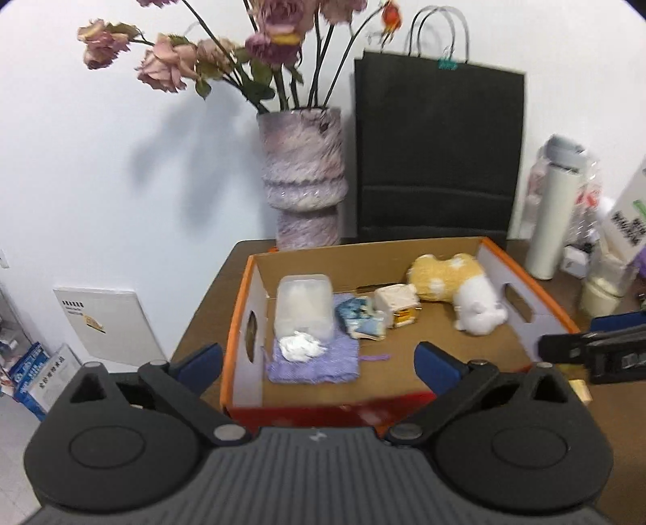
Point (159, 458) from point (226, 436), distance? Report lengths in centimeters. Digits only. 1.7
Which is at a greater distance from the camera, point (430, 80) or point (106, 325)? point (106, 325)
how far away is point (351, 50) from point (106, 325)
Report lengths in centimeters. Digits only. 98.3
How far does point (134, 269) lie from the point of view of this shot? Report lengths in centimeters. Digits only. 66.3
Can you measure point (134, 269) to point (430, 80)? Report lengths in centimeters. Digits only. 75.0
